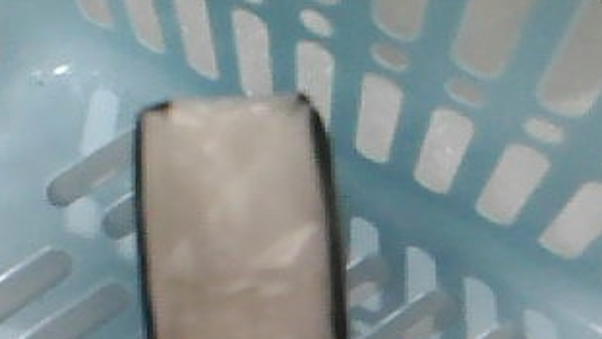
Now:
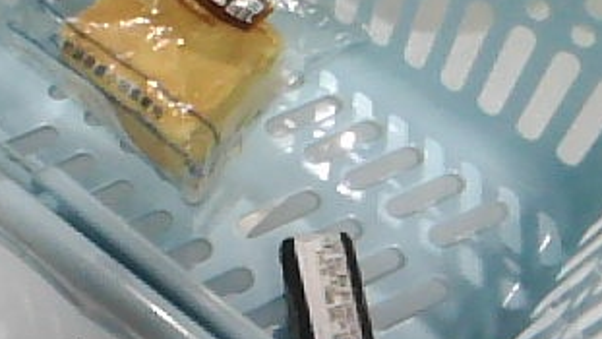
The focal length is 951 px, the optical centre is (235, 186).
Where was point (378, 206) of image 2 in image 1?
out of view
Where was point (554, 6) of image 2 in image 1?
out of view
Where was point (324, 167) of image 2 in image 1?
out of view
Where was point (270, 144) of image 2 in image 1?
out of view
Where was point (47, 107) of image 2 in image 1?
out of view
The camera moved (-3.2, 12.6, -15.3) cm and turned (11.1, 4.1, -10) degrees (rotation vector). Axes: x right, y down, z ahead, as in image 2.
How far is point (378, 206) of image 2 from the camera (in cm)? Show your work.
Match in image 1: out of view, so can't triangulate
Depth by eye ≈ 41.3 cm
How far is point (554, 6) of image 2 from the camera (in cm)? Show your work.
Match in image 1: out of view, so can't triangulate
Depth by eye ≈ 34.8 cm
